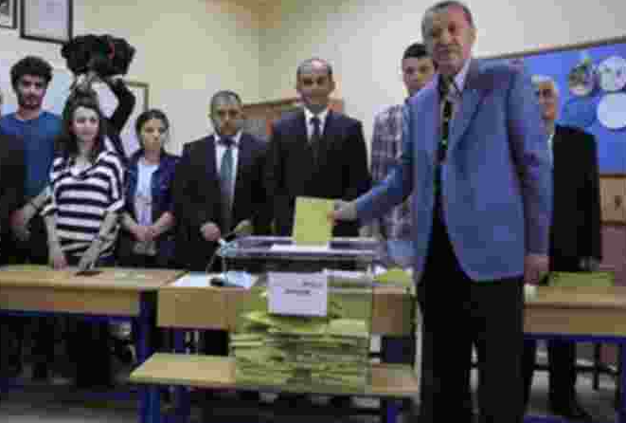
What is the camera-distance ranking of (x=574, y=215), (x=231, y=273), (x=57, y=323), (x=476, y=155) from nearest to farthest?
(x=476, y=155) → (x=231, y=273) → (x=574, y=215) → (x=57, y=323)

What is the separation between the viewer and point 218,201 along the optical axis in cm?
341

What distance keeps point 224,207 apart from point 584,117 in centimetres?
257

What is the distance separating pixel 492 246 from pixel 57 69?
14.4ft

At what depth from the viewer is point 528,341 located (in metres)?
2.81

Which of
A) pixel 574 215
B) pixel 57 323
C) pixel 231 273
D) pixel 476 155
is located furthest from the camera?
pixel 57 323

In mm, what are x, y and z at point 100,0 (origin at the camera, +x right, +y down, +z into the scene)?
(-1941, -1928, 5348)

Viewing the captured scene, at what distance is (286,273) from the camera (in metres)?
2.13

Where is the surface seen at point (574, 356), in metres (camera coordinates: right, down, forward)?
(1.37, 0.76, 3.17)

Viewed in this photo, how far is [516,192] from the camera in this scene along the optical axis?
204 cm

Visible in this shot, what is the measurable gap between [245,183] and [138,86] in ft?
9.09

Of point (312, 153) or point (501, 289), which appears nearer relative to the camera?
point (501, 289)

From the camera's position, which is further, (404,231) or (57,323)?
(57,323)

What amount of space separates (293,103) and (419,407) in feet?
11.7

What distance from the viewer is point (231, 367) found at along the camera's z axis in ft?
7.87

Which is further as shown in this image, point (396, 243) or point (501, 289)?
point (396, 243)

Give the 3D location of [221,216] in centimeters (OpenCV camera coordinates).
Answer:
(-53, 3, 343)

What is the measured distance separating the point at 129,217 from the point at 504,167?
230 cm

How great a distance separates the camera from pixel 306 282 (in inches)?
83.4

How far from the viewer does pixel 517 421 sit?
2.13 m

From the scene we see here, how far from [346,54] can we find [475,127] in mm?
4000

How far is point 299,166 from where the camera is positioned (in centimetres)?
308

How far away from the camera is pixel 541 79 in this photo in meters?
2.92
